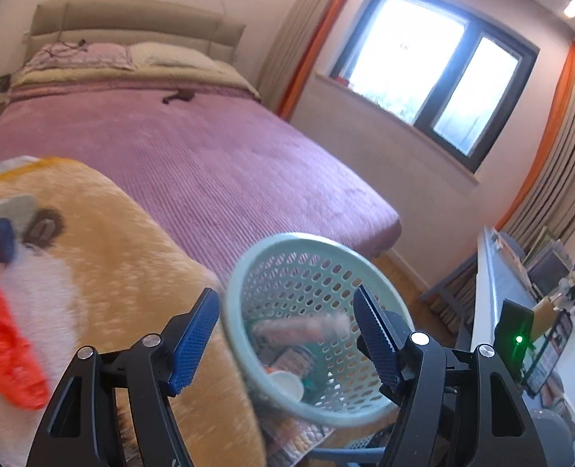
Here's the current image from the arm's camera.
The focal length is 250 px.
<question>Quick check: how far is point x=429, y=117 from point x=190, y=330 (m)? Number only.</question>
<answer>1.949</answer>
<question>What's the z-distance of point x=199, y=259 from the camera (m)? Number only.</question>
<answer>0.443</answer>
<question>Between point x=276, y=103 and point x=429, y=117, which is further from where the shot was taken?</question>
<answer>point x=276, y=103</answer>
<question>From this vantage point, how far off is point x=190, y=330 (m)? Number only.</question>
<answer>0.080</answer>
